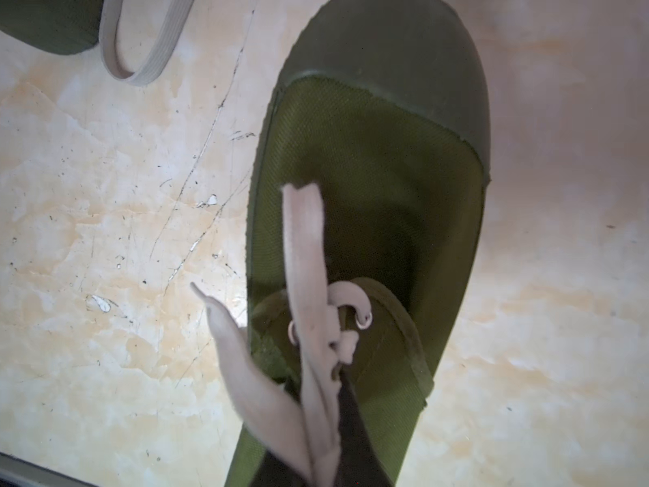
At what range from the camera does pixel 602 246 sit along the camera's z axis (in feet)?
0.541

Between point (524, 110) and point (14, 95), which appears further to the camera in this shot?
point (14, 95)

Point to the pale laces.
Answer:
(307,295)

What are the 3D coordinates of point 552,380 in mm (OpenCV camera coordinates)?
(144, 80, 178)

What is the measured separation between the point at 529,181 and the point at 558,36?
0.242 feet

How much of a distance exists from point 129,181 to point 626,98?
30.9 centimetres

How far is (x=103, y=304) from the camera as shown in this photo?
206mm

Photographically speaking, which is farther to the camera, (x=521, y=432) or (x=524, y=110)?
(x=521, y=432)

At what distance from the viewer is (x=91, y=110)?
7.30 inches

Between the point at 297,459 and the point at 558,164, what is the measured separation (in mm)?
194

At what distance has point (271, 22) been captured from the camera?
0.545 feet

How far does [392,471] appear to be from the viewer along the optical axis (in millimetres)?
122

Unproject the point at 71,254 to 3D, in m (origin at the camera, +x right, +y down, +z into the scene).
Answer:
(-0.195, 0.008, 0.203)

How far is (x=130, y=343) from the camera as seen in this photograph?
0.682 ft

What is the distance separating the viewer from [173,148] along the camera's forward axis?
0.183 m

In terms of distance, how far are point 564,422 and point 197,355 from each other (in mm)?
251

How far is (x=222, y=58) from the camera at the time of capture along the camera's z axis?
17.2 centimetres

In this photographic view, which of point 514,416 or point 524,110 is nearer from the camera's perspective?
point 524,110
